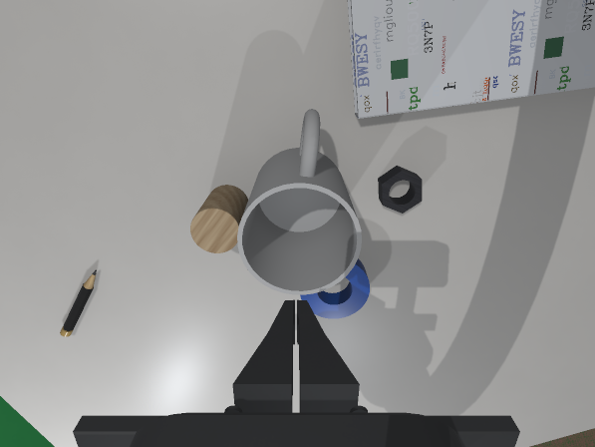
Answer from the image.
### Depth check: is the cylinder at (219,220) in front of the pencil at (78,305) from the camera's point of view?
yes

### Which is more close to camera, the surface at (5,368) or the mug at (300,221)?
The mug at (300,221) is in front.

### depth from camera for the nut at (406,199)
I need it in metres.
Maybe 0.311m.

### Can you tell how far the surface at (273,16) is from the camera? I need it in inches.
I'd say 10.4in.

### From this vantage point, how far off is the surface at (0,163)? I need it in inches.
Maybe 12.2in.

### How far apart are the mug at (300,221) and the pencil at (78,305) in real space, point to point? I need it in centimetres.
My estimate is 23.0cm.

